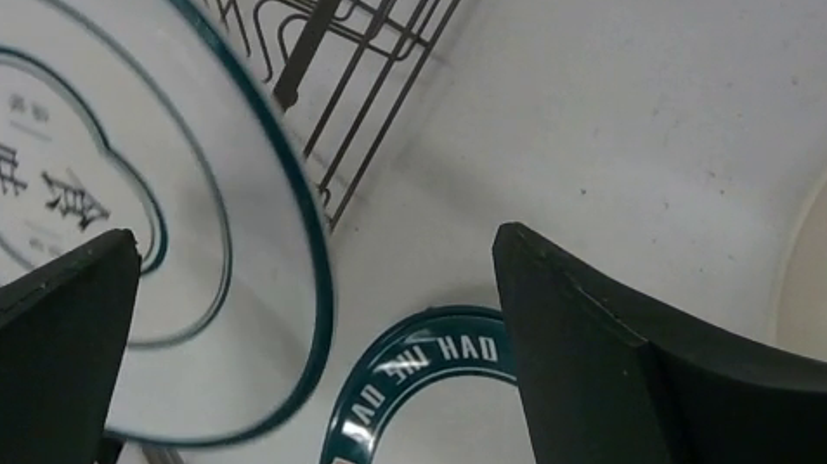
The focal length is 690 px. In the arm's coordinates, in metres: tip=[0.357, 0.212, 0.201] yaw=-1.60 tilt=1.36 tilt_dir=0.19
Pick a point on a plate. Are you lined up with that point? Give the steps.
Plate: pixel (44, 148)
Where the gripper would land if lowered vertically: (315, 240)
Offset right in the image ≈ -0.058 m
Offset up in the image ≈ 0.029 m
Image right, in the arm's axes = (cos(yaw), sin(yaw)) = (cos(-1.60), sin(-1.60)) = (-0.029, -1.000)
Image up, in the arm's axes = (-sin(yaw), cos(yaw)) = (1.000, -0.029)
Move = offset right × image right + offset up × image up = -0.058 × (-0.029, -1.000) + 0.029 × (1.000, -0.029) = (0.031, 0.057) m
New position = tip + move = (0.357, 0.212) + (0.031, 0.057) = (0.388, 0.269) m
Length of the move = √(0.031² + 0.057²) = 0.065 m
Lined up (within 0.02 m)? 0.065 ≥ 0.02, so no
